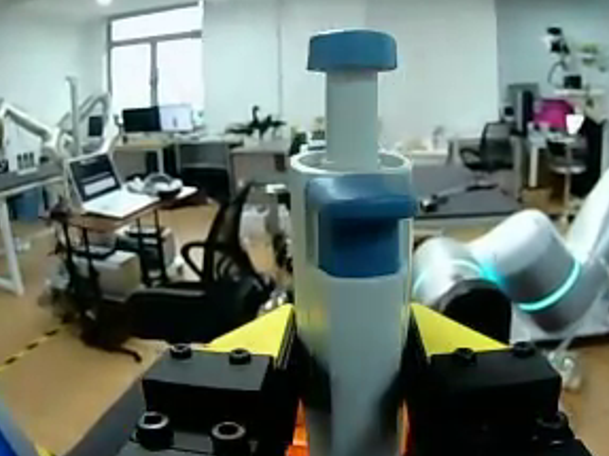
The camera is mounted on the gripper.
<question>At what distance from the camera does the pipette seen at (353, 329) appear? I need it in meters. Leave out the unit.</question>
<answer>0.10</answer>
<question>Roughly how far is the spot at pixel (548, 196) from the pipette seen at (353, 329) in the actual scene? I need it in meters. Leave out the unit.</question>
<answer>4.77</answer>
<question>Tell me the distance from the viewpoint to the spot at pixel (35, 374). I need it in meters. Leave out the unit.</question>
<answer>1.90</answer>
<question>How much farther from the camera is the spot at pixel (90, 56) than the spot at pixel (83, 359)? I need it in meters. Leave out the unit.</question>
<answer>3.50</answer>
